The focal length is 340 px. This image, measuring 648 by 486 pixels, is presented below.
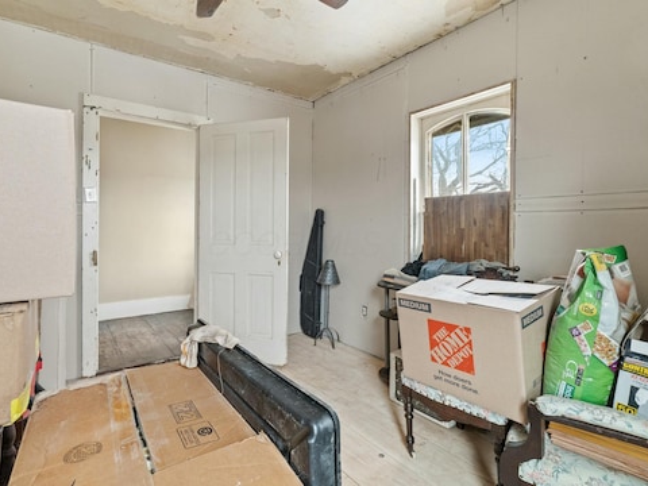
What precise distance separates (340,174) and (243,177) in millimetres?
1086

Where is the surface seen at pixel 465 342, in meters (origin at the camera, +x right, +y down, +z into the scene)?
(0.59, 0.42, 1.51)

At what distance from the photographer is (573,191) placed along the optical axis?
210 centimetres

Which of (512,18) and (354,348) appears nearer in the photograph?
(512,18)

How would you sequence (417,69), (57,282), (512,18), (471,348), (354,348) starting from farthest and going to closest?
(354,348)
(417,69)
(512,18)
(471,348)
(57,282)

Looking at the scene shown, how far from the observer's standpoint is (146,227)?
14.4 ft

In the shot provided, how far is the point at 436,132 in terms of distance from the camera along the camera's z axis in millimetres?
2940

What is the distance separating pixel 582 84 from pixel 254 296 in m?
2.69

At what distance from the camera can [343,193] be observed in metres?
3.59

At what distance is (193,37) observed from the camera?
99.8 inches

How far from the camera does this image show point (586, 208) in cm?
205

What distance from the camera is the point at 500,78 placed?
241 cm

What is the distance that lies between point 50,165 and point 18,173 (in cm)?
6

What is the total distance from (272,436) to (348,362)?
2.46 m

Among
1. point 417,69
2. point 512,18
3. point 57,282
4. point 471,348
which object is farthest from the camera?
point 417,69

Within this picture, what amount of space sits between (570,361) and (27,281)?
175 centimetres

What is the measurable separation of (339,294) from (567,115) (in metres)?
2.38

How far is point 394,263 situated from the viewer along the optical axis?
3.10 meters

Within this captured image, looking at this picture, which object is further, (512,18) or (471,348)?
(512,18)

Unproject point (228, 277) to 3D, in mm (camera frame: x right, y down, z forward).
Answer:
(-890, 318, 3060)

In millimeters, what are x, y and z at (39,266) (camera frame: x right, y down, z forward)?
(-594, 49, 656)

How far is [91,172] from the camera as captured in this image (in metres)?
2.50

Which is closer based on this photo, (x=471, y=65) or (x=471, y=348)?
(x=471, y=348)
